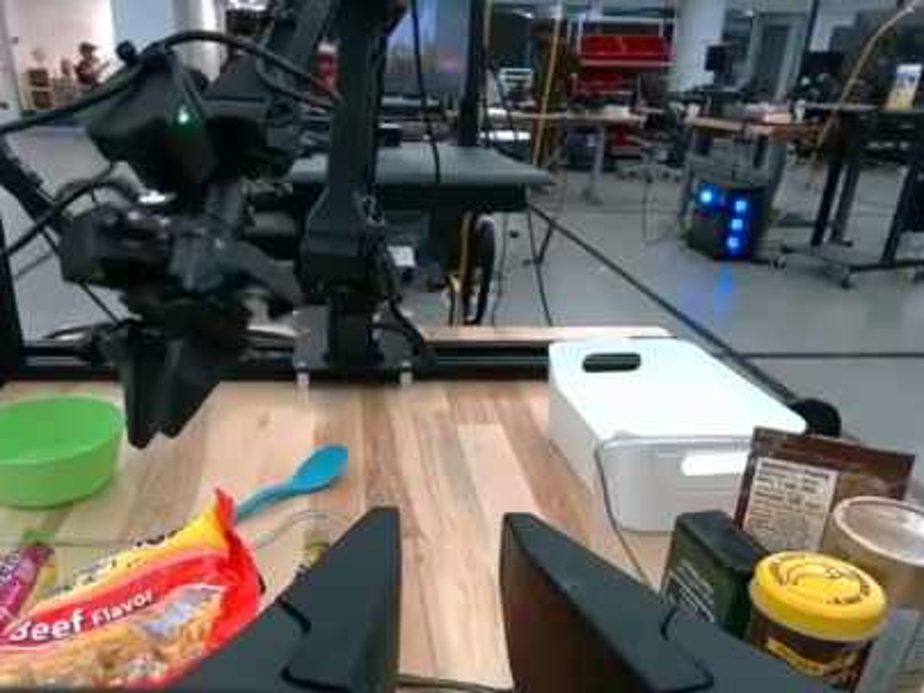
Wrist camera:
three-part fingertip move to the ramen packet @ (163, 602): left 9.5 centimeters, then down 11.0 centimeters, then forward 14.3 centimeters
claw alignment to the yellow-lidded jar @ (819, 598): right 16.6 centimeters, then down 11.9 centimeters
the yellow-lidded jar @ (819, 598) camera distance: 30.1 centimeters
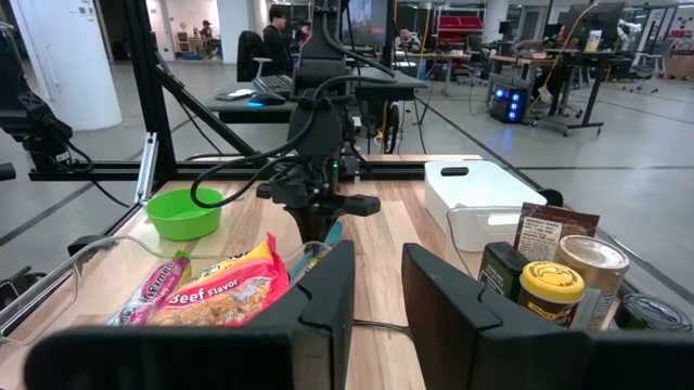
three-part fingertip move to the ramen packet @ (222, 297): left 10.6 centimeters, then down 11.0 centimeters, then forward 12.8 centimeters
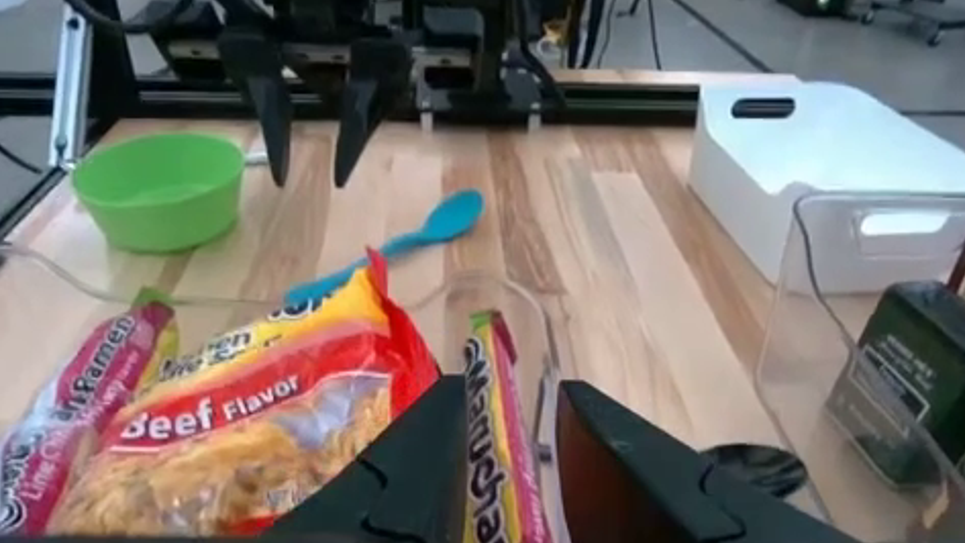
three-part fingertip move to the ramen packet @ (264, 411): left 6.6 centimeters, then down 4.5 centimeters, then forward 7.5 centimeters
